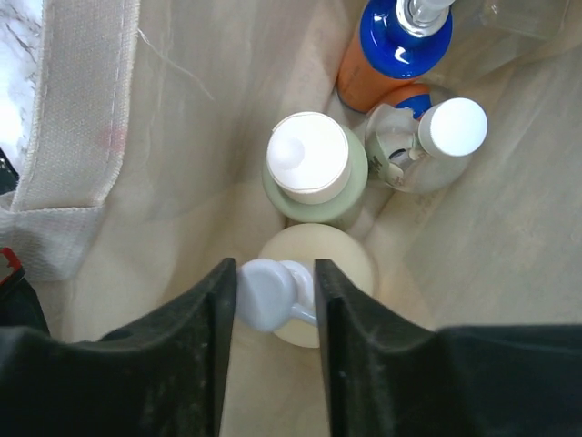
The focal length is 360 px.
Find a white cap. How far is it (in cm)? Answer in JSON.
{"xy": [307, 152], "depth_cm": 20.2}
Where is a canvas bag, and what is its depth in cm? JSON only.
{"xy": [446, 243], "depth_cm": 26.7}
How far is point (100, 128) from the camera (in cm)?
11.6
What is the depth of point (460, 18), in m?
0.20
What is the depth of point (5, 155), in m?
0.36
